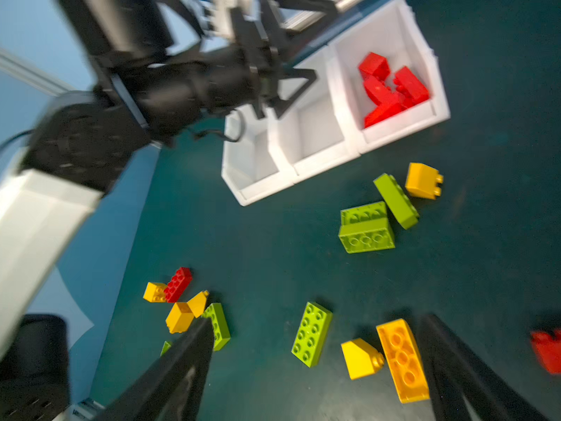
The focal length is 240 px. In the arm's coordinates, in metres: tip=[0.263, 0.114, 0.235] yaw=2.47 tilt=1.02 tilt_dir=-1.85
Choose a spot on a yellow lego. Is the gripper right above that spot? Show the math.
Yellow lego: pixel (404, 363)
Spot straight below the gripper: (414, 328)
Gap right in the image ≈ -0.012 m
Gap up in the image ≈ -0.030 m
Image right, in the arm's axes = (cos(yaw), sin(yaw)) = (cos(2.47), sin(2.47)) = (-0.783, 0.622)
Image up, in the arm's axes = (-sin(yaw), cos(yaw)) = (-0.622, -0.783)
Move = gap right × image right + gap up × image up = -0.012 × (-0.783, 0.622) + (-0.030) × (-0.622, -0.783) = (0.028, 0.016) m
New position = tip + move = (0.263, 0.114) + (0.028, 0.016) = (0.291, 0.130) m
Distance to move = √(0.028² + 0.016²) = 0.032 m
Lined up (within 0.02 m)? 0.032 ≥ 0.02, so no
